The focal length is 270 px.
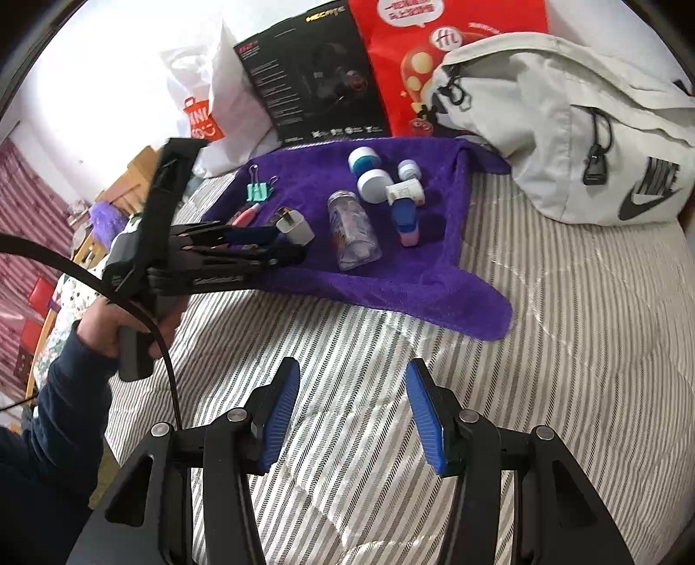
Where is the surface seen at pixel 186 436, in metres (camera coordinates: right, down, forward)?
(-0.054, 0.045, 0.065)

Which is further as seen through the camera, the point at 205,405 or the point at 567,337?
the point at 205,405

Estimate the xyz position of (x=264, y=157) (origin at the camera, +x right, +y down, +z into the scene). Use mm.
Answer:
(-140, -218, 367)

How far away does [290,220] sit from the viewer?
0.836 feet

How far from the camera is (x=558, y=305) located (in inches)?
6.61

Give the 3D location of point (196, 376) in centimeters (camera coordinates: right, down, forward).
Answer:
(-16.4, 8.5, 23.6)

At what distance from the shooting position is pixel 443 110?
26.3cm

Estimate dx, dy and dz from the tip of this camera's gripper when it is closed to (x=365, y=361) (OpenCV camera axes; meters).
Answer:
(0.008, 0.013, 0.069)

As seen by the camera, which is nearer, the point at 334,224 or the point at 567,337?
the point at 567,337

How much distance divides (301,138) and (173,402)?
448 mm

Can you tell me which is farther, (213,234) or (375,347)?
(213,234)

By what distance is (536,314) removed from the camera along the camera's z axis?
17.2 cm

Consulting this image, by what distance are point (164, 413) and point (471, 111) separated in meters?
0.444

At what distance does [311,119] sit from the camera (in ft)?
1.209

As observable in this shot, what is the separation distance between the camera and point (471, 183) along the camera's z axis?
0.247 meters

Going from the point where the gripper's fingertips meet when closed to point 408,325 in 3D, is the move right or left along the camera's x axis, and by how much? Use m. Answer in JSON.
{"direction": "right", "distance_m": 0.042}

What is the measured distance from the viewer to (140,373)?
0.609 feet

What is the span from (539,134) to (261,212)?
334mm

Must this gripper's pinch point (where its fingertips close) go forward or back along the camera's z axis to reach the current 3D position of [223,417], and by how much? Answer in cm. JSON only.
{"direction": "back", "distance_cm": 5.7}

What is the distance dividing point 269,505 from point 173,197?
23.3 centimetres

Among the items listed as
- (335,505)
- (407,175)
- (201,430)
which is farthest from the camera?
(407,175)

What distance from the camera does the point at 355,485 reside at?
150 mm

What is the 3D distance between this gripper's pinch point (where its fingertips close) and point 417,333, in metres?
0.082

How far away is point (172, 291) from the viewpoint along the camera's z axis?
0.491ft

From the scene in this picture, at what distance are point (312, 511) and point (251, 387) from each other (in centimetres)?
11.8

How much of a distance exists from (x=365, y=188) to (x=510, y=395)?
0.744ft

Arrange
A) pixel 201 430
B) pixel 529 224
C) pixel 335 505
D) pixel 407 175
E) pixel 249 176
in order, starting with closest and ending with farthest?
pixel 201 430
pixel 335 505
pixel 529 224
pixel 407 175
pixel 249 176
